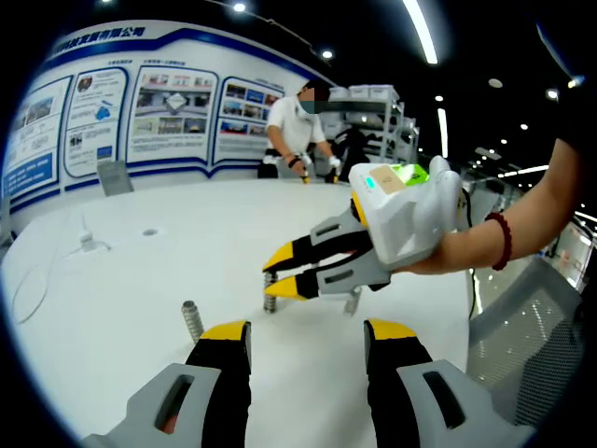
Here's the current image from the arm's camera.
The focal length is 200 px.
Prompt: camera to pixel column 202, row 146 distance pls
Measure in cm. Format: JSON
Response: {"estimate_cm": 189}

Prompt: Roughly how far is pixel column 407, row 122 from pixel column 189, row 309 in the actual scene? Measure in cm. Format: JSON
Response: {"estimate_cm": 371}

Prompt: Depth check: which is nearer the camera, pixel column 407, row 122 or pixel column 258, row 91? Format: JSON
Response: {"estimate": "pixel column 258, row 91"}

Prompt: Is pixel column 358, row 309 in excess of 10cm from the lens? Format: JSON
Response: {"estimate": true}

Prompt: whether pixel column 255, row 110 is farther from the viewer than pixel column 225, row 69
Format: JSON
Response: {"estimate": true}

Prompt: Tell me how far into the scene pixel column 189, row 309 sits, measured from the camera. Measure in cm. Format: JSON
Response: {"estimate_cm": 14}

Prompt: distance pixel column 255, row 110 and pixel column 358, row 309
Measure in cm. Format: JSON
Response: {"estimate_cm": 264}

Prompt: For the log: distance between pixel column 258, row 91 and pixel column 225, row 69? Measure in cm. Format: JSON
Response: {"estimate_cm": 58}

